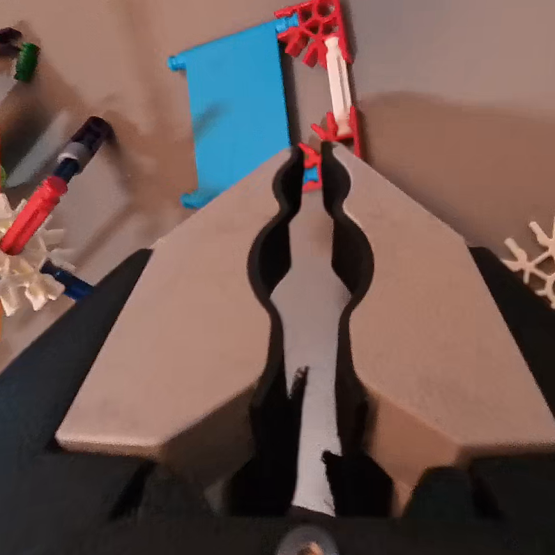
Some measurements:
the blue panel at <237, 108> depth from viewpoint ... 176 mm
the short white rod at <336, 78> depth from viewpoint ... 157 mm
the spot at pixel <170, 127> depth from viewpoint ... 197 mm
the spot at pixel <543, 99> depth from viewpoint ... 135 mm
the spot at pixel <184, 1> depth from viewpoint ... 191 mm
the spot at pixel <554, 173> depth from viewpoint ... 135 mm
